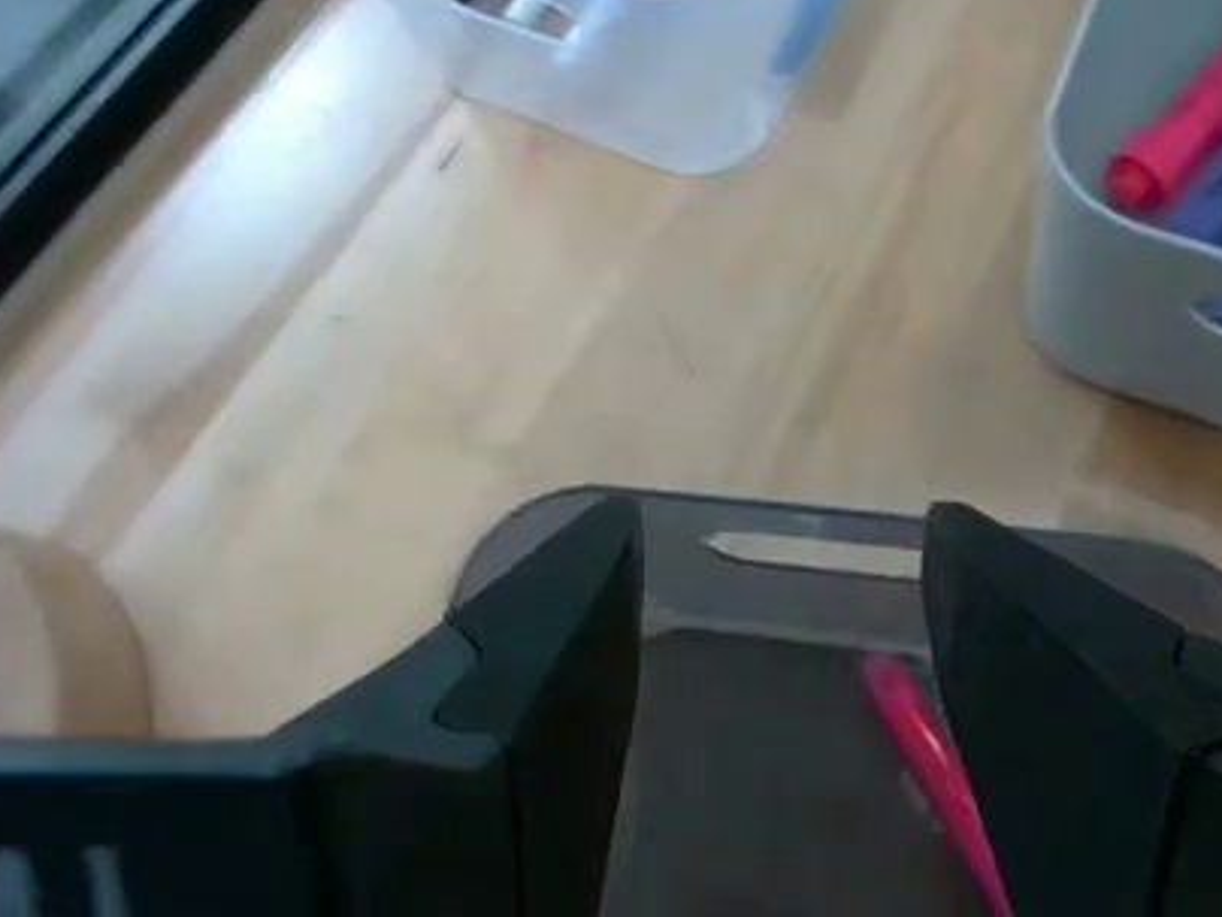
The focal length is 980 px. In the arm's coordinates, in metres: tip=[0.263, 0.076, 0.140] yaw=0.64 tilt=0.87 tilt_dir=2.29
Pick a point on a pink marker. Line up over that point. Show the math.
Pink marker: at (930, 767)
Going straight down, the gripper lands at: (819, 757)
Error right in the image ≈ 0.024 m
Error up in the image ≈ -0.004 m
Image right, in the arm's axes = (cos(yaw), sin(yaw)) = (cos(0.64), sin(0.64)) = (0.802, 0.597)
Image up, in the arm's axes = (-sin(yaw), cos(yaw)) = (-0.597, 0.802)
Move = error right × image right + error up × image up = 0.024 × (0.802, 0.597) + (-0.004) × (-0.597, 0.802) = (0.022, 0.011) m
Goal = tip + move = (0.263, 0.076) + (0.022, 0.011) = (0.285, 0.087) m
Length of the move = √(0.022² + 0.011²) = 0.025 m
Lined up to begin with (within 0.02 m)? 0.025 ≥ 0.02, so no
